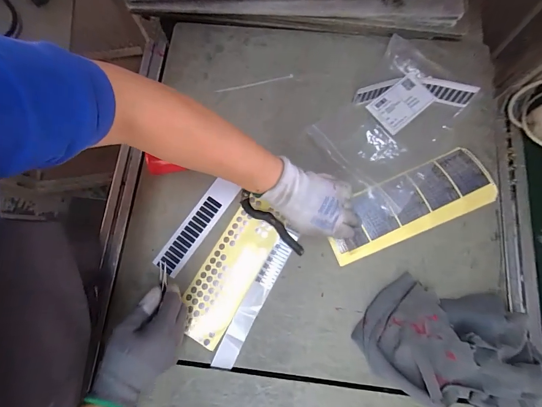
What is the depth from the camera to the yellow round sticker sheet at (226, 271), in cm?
47.9
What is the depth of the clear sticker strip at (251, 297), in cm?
46.9
